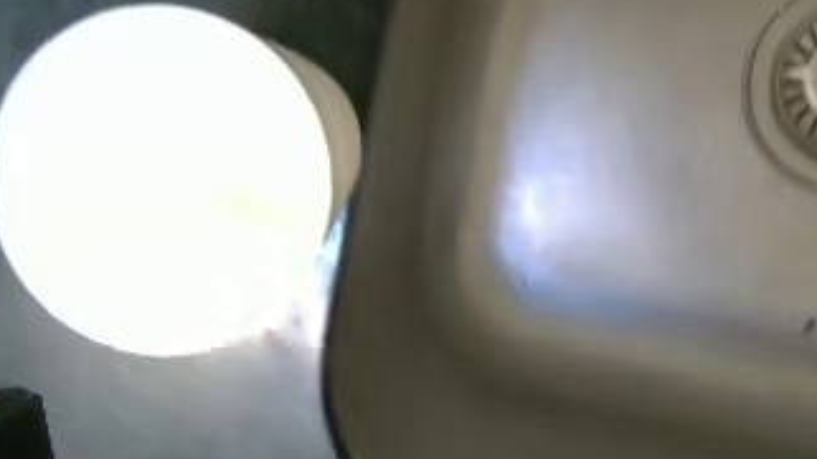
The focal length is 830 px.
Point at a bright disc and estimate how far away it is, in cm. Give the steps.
Location: (163, 181)
Opposite edges: (101, 344), (224, 22)
Size in pixels = sqrt((224 - 101)^2 + (344 - 22)^2) = 345 px
Actual size ≈ 7.1 cm
Distance = focal length * actual size / size in pixels = 830 * 7.1 / 345 = 17.1 cm
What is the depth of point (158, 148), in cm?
16.5
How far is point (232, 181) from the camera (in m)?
0.165
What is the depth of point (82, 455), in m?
0.270
